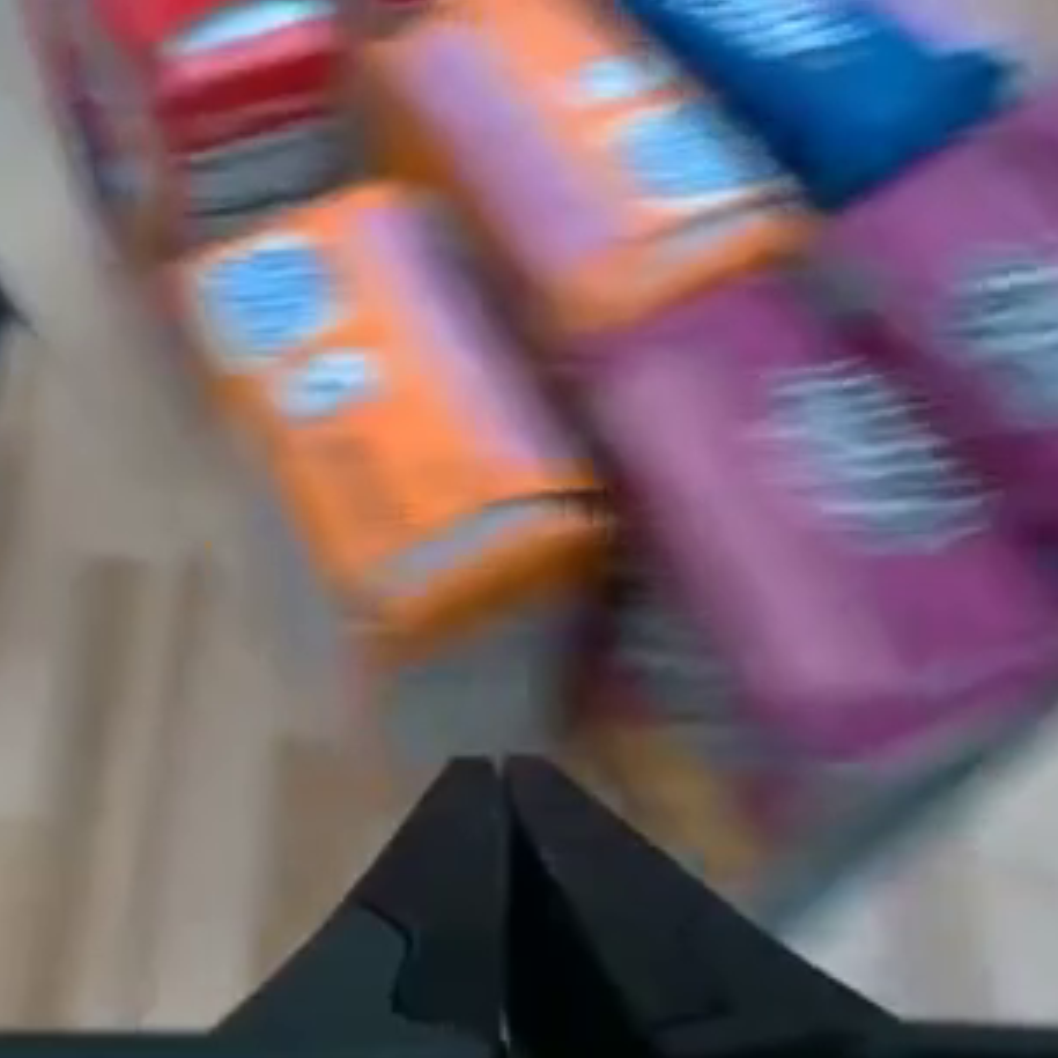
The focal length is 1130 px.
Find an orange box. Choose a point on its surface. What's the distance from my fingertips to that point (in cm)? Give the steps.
Where the fingertips would meet: pixel (497, 813), depth: about 10.9 cm
Orange box: pixel (629, 199), depth: about 17.8 cm
Ahead = object depth - fingertip depth = 17.8 - 10.9 = 6.9 cm
Right of the fingertips: about 2.8 cm
Down from the fingertips: about -8.5 cm
Distance = sqrt(ahead^2 + right^2 + down^2) = sqrt(6.9^2 + 2.8^2 + (-8.5)^2) = 11.3 cm
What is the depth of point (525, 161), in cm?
18.2
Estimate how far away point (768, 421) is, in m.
0.16
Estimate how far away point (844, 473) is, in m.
0.15
